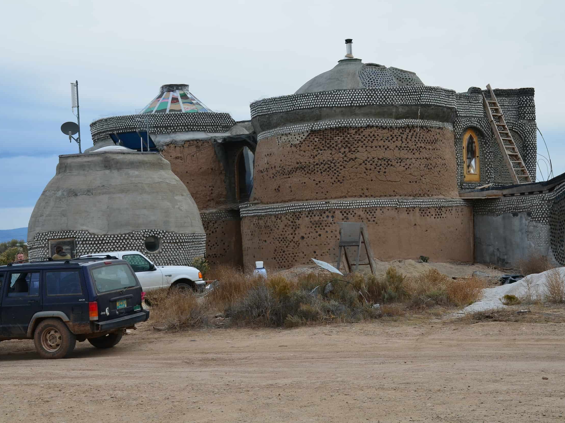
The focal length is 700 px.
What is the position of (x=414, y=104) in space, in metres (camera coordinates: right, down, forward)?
(4.36, -3.52, 23.22)

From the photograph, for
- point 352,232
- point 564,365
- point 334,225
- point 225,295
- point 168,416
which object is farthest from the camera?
point 334,225

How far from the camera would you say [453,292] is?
14.6 meters

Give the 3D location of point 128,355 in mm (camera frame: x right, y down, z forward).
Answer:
(-2471, 2315, 11250)

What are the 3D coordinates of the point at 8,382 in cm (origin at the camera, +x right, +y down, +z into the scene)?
(-362, 226, 927)

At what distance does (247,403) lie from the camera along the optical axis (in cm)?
756

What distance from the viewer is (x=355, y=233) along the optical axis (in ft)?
61.4

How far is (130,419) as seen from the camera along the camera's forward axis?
23.6ft

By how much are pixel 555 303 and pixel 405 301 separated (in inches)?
114

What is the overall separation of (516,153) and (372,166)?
7.78 metres

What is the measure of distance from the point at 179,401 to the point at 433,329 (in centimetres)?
560

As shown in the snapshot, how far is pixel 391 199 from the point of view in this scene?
2268 cm

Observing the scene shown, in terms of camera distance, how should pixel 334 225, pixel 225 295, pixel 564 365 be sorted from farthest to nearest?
pixel 334 225
pixel 225 295
pixel 564 365

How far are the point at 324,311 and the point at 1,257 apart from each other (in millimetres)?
22574

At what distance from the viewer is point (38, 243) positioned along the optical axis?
73.2 ft

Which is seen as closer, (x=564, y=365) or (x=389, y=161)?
(x=564, y=365)

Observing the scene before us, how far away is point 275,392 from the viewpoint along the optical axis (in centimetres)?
794

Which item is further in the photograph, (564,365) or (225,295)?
(225,295)

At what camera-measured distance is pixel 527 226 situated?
2318cm

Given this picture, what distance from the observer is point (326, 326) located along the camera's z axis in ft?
42.2

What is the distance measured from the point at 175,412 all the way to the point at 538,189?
18.4 metres

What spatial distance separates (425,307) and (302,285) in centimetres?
260
